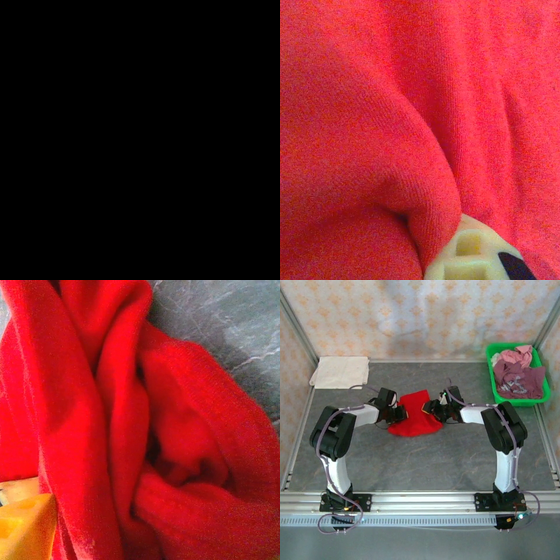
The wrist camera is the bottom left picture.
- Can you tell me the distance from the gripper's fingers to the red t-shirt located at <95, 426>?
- ~3.8 cm
